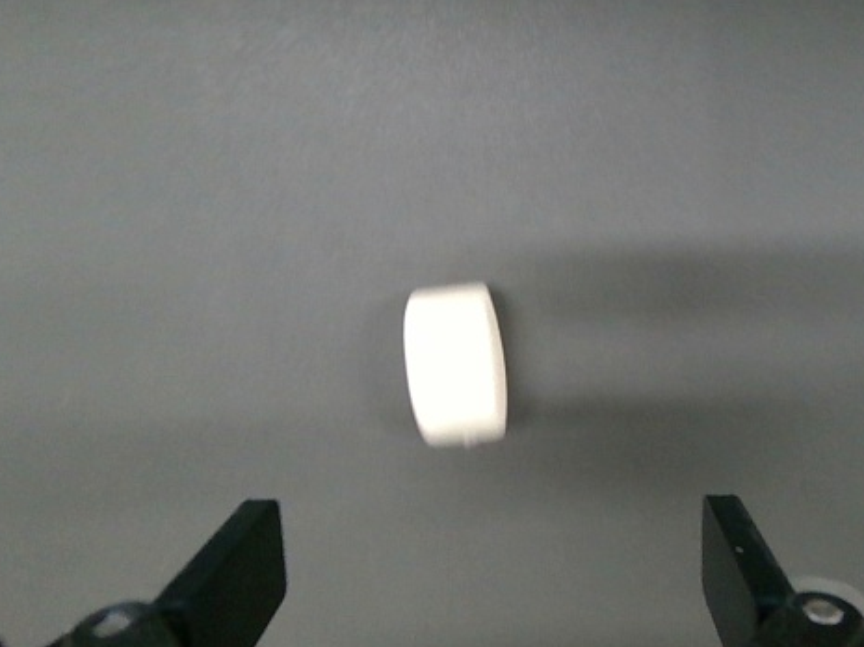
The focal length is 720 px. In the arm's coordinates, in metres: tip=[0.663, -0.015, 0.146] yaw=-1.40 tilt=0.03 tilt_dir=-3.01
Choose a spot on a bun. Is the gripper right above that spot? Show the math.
Bun: at (452, 365)
Where the gripper would land: (518, 374)
Error right in the picture ≈ -0.024 m
Error up in the picture ≈ 0.012 m
Picture right, in the arm's axes = (cos(yaw), sin(yaw)) = (cos(-1.40), sin(-1.40)) = (0.170, -0.985)
Picture up, in the arm's axes = (-sin(yaw), cos(yaw)) = (0.985, 0.170)
Move = error right × picture right + error up × picture up = -0.024 × (0.170, -0.985) + 0.012 × (0.985, 0.170) = (0.008, 0.026) m
Target = tip + move = (0.663, -0.015) + (0.008, 0.026) = (0.671, 0.011) m
Distance to move = √(0.008² + 0.026²) = 0.027 m
Lined up (within 0.02 m)? 0.027 ≥ 0.02, so no
